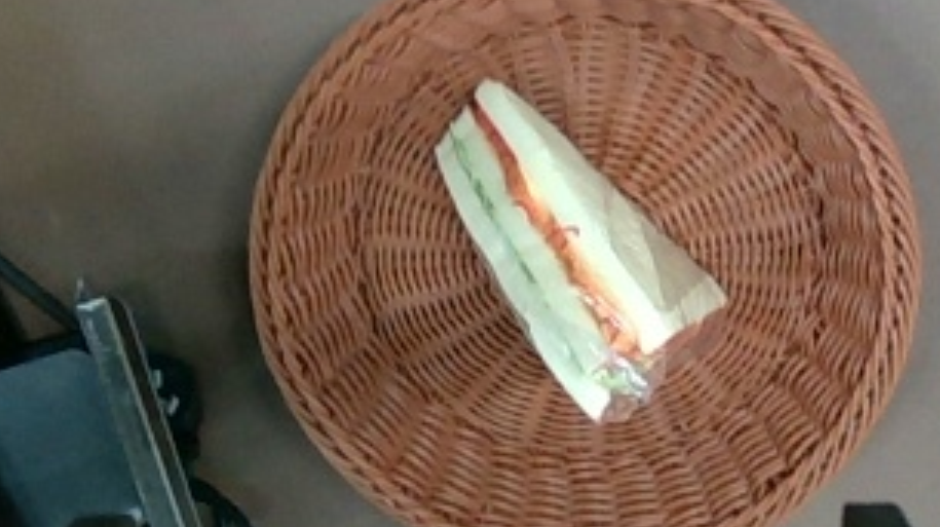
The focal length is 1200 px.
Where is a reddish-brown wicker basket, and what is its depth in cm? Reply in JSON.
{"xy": [685, 81], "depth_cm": 54.0}
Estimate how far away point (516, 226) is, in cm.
48.8
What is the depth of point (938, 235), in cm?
57.1
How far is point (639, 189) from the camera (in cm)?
54.9
